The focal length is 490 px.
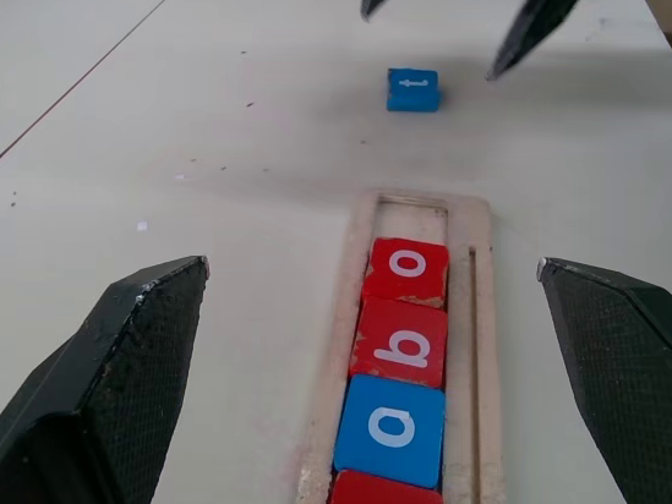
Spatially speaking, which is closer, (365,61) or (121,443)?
(121,443)

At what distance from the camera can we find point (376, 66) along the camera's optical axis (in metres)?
0.305

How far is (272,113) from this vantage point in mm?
268

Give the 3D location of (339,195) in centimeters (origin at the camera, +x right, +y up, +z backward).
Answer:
(0.1, 2.6, -22.4)

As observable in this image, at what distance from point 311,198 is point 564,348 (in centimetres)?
14.6

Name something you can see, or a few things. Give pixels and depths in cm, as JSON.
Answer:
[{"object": "blue block", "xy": [391, 429], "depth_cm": 15.1}]

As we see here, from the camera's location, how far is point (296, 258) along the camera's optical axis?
0.197 meters

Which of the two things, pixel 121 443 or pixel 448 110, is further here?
pixel 448 110

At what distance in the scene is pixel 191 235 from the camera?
0.205 meters

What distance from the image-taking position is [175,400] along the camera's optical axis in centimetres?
8.2

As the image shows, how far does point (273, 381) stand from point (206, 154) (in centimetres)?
12.9

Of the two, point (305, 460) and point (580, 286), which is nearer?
point (580, 286)

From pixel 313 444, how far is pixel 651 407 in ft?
0.337

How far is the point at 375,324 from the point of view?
174 mm

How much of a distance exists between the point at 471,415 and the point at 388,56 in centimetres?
23.9

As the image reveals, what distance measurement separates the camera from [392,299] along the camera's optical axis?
0.595 ft

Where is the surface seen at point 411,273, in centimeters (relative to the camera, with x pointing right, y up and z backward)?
(2.9, -0.8, -18.9)

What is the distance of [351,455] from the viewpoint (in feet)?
0.480
